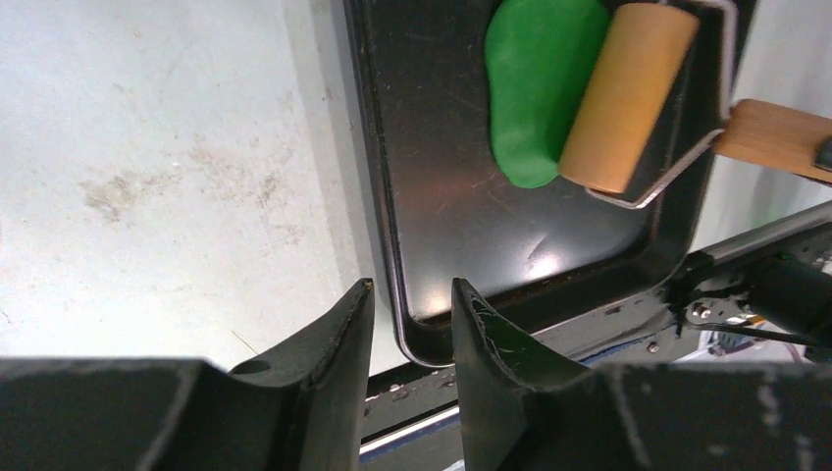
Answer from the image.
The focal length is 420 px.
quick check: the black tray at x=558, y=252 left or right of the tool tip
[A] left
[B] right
[B]

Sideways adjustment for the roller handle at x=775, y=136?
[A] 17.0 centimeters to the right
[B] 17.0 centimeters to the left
[A]

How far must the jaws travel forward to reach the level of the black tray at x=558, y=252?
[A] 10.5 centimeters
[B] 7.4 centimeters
[A]

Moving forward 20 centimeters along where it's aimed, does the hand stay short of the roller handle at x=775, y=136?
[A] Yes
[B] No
[B]

